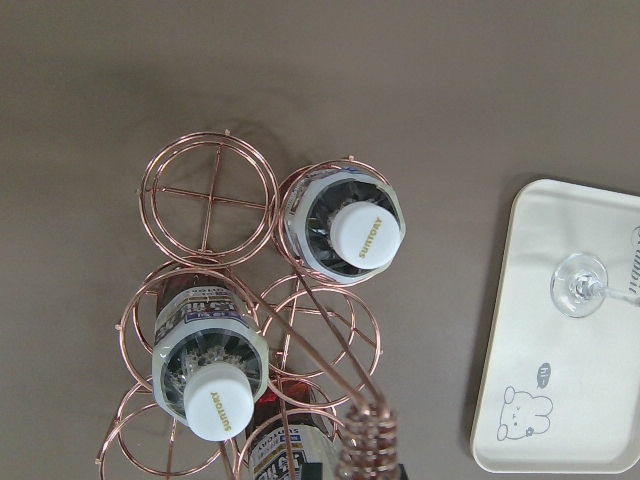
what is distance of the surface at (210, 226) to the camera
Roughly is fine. Around 16 in.
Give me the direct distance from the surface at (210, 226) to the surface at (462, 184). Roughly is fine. It's about 10 in.
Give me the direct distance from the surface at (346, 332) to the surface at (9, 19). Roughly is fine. Estimated: 15 in.
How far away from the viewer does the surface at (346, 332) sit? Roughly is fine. Roughly 17 in.
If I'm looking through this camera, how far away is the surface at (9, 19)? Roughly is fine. Approximately 14 in.
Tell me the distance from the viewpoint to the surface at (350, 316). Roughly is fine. It's 17 in away.
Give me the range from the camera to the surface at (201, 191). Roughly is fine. It's about 16 in away.
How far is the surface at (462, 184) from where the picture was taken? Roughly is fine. Depth: 18 in.
